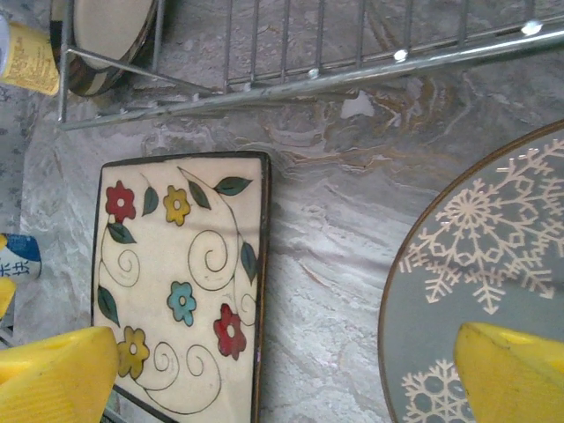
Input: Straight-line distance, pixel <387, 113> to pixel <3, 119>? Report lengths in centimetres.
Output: about 60.4 centimetres
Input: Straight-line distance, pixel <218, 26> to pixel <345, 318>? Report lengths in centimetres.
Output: about 25.0 centimetres
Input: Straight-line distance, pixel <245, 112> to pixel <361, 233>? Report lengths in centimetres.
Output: about 13.1 centimetres
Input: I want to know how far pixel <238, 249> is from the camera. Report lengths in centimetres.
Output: about 24.7 centimetres
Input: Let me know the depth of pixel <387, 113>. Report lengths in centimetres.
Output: about 20.3 centimetres
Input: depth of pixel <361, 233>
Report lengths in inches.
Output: about 8.3 inches
